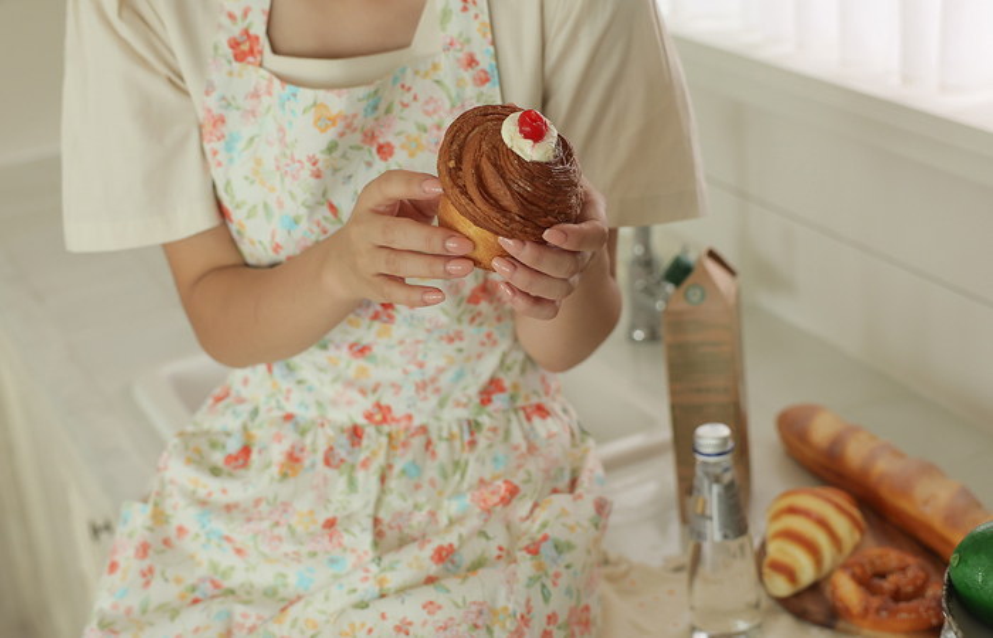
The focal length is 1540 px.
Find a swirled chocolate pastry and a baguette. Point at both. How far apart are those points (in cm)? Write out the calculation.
Swirled chocolate pastry: at (505, 179), depth ≈ 99.1 cm
Baguette: at (881, 478), depth ≈ 126.0 cm
Difference across the image ≈ 37.9 cm
Depth difference = 126.0 - 99.1 = 26.9 cm
Distance = √(difference across the image² + depth difference²) = √(37.9² + 26.9²) = 46.5 cm
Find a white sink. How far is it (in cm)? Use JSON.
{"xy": [589, 389], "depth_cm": 163.4}
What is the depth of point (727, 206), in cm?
171.2
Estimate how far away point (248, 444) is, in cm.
127.2
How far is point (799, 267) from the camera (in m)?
1.612
